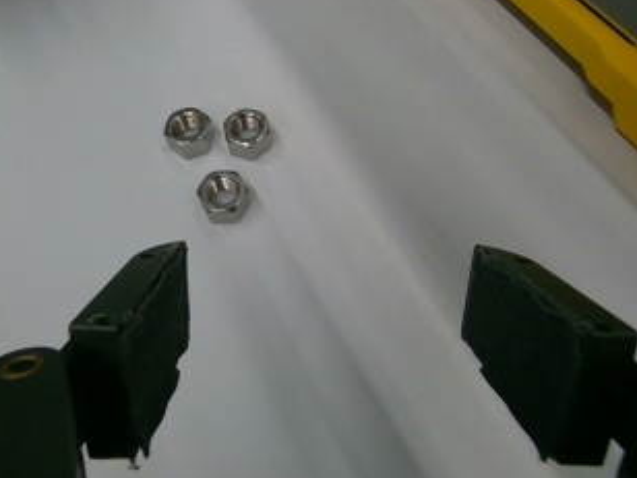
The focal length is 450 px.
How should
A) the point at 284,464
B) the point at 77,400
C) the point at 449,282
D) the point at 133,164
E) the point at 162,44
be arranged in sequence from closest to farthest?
the point at 77,400 < the point at 284,464 < the point at 449,282 < the point at 133,164 < the point at 162,44

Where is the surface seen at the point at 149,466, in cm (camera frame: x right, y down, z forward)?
(-6.3, 8.5, 16.2)

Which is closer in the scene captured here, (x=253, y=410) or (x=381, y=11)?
(x=253, y=410)

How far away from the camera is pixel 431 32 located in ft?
0.83

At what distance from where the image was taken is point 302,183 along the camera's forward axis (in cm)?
21.2

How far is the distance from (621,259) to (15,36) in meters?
0.34

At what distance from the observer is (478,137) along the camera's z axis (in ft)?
0.73

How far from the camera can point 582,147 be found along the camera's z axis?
0.732 ft

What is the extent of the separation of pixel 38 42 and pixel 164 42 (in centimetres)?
7.6

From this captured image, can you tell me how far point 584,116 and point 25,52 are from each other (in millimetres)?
303

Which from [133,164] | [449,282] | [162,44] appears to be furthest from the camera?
[162,44]

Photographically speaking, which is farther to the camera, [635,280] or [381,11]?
[381,11]

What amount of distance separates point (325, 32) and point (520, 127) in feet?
0.38

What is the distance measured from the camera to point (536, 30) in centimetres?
25.4

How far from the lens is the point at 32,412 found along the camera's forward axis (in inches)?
2.10

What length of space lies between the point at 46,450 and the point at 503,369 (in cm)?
7.8

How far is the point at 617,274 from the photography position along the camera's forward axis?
0.20m

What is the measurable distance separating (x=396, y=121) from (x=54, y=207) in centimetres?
17.1

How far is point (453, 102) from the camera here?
23.3 cm

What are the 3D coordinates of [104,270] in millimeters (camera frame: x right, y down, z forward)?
(-95, 14, 193)

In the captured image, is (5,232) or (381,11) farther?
(381,11)

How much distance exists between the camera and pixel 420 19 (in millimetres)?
257

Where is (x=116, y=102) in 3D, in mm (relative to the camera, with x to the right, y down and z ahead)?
(-108, -73, 231)
